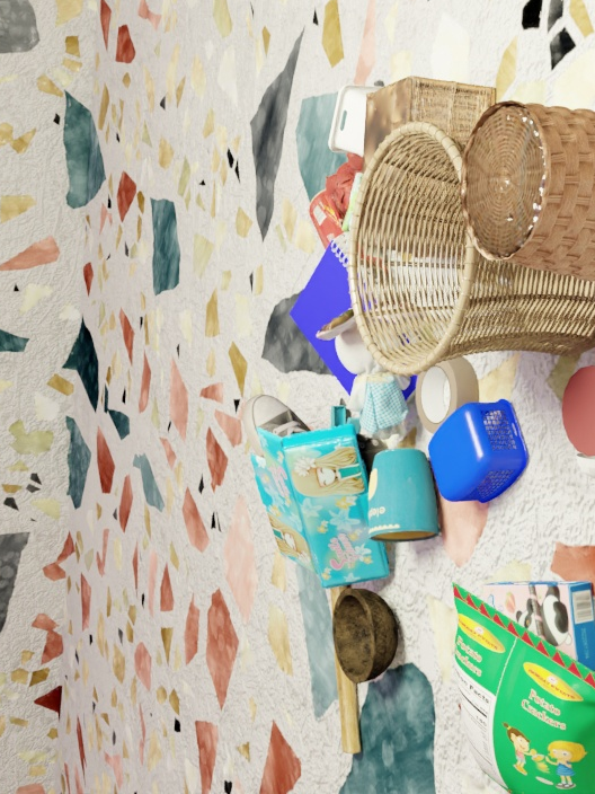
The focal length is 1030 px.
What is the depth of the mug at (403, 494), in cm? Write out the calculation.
Opposite edges: (403, 447), (403, 541)
Physical span ≈ 11.4 cm
Span in pixels = 541 − 447 = 94 px
Distance = focal length × physical span ÷ span in pixels = 1030 × 11.4 ÷ 94 = 124.9 cm
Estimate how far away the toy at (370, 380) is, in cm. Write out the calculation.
Opposite edges: (341, 313), (402, 439)
Physical span ≈ 16.9 cm
Span in pixels = √((402 − 341)² + (439 − 313)²) = 140 px
Distance = focal length × physical span ÷ span in pixels = 1030 × 16.9 ÷ 140 = 124.3 cm
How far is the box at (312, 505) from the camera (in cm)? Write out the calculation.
Opposite edges: (300, 432), (339, 586)
Physical span ≈ 20.3 cm
Span in pixels = √((339 − 300)² + (586 − 432)²) = 159 px
Distance = focal length × physical span ÷ span in pixels = 1030 × 20.3 ÷ 159 = 131.5 cm
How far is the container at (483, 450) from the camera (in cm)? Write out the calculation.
Opposite edges: (481, 402), (481, 502)
Physical span ≈ 11.0 cm
Span in pixels = 502 − 402 = 100 px
Distance = focal length × physical span ÷ span in pixels = 1030 × 11.0 ÷ 100 = 113.3 cm
